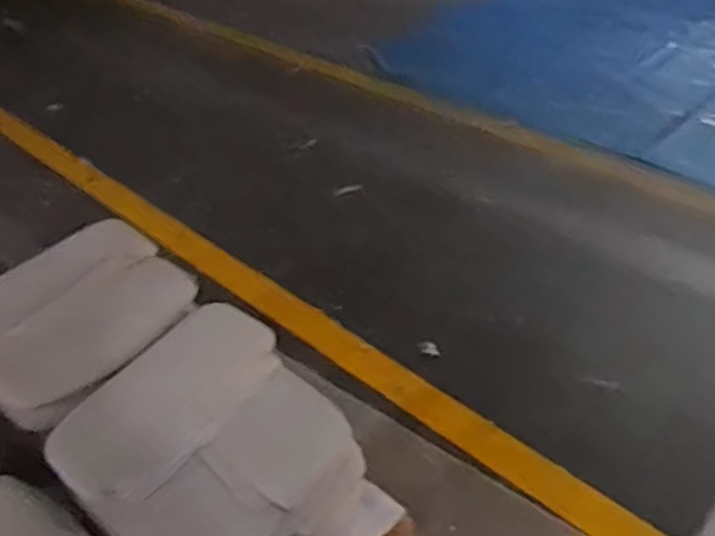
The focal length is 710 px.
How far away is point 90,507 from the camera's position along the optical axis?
4.013 ft

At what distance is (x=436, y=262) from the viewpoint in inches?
94.28

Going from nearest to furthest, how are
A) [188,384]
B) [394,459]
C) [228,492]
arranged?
[228,492], [188,384], [394,459]

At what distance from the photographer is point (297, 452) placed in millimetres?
1308

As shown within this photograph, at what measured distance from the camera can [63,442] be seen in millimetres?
1277

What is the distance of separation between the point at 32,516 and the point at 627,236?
1590 millimetres

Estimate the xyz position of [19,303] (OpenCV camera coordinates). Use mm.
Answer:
(-698, 73, 1450)

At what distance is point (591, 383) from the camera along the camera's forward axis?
1998mm

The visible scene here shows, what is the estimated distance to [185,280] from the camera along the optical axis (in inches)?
61.03

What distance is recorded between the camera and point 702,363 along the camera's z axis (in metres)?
1.902

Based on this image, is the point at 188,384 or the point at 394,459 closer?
the point at 188,384

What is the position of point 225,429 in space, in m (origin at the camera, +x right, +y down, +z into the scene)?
(-0.244, 0.300, 1.312)

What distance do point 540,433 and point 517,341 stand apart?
0.265m

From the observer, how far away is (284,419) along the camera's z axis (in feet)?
4.377

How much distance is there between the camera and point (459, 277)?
242.0 cm

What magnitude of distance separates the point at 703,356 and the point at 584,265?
380mm

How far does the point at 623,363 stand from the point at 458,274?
63.6 cm

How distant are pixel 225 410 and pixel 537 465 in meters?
0.918

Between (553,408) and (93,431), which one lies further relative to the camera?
(553,408)

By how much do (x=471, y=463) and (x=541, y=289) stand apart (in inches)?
21.73

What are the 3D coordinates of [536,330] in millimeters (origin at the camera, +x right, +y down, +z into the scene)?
(512, 178, 2059)

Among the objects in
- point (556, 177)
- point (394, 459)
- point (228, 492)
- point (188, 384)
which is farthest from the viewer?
point (556, 177)

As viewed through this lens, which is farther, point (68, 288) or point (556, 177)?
point (556, 177)
